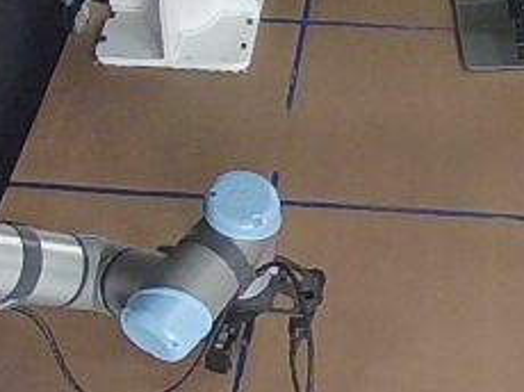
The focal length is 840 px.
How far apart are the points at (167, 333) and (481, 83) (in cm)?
79.9
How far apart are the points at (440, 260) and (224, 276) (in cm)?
44.8
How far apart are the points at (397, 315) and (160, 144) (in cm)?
47.8
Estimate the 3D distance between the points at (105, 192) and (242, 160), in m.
0.209
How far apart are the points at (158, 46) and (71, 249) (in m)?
0.684
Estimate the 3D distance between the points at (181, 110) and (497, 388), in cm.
67.4
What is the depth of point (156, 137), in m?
1.322
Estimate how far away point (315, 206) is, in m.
1.247
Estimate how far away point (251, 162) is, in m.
1.297
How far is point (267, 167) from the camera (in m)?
1.294
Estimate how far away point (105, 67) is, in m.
1.409
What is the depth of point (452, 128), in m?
1.337
